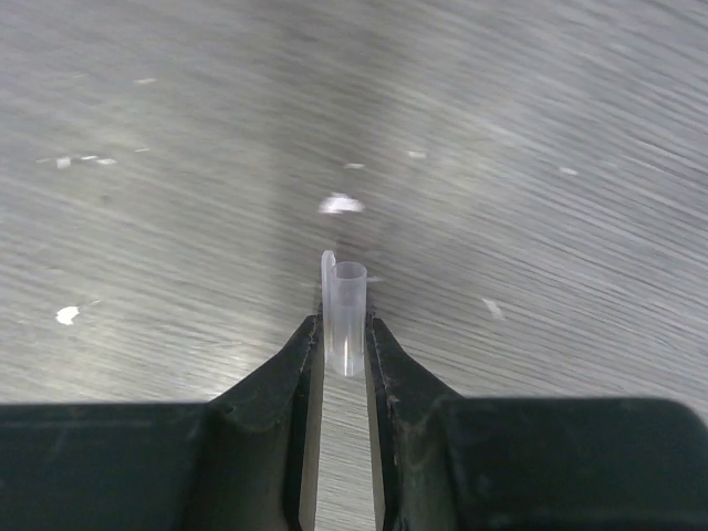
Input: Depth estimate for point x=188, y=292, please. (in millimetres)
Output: Around 149 millimetres.
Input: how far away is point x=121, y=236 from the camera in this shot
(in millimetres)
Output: Around 139 millimetres.
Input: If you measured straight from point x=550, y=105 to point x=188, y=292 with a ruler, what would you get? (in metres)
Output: Around 0.126 metres.
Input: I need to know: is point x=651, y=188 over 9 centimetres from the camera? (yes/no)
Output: Yes.
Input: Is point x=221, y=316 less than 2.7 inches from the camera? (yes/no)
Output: No.
